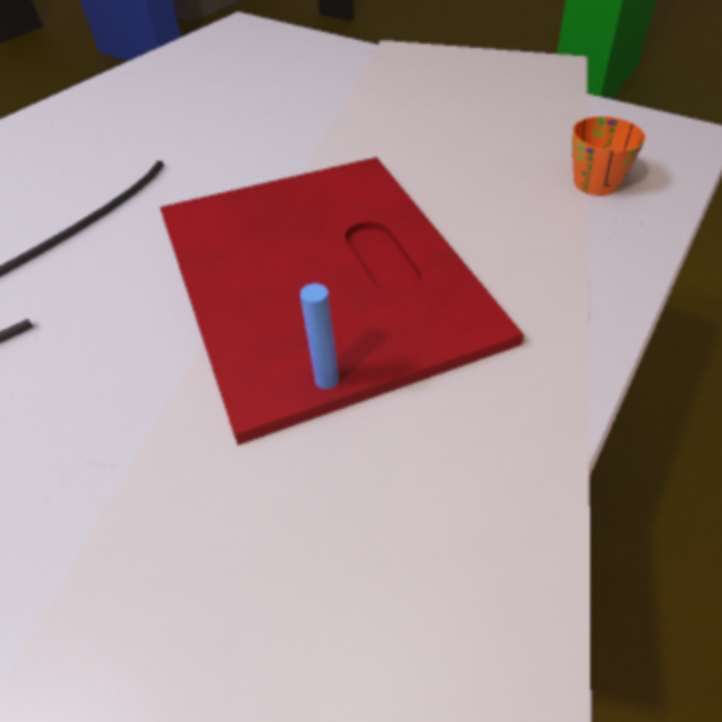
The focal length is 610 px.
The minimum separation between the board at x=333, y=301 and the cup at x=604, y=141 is 4.5 inches.
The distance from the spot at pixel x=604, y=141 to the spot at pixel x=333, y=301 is 9.6 inches.
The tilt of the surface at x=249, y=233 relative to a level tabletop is 0 deg.
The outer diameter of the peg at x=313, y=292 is 0.5 inches.
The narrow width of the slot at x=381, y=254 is 1.2 inches.
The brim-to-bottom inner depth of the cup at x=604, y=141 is 1.3 inches.
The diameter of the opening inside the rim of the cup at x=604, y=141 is 1.8 inches.
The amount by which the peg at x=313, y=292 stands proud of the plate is 2.3 inches.
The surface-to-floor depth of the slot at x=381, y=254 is 0.2 inches.
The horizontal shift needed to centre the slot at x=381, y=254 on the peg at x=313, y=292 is 4.1 inches.
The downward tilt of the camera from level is 47 deg.
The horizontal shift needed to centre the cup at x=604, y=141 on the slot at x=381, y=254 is 7.1 inches.
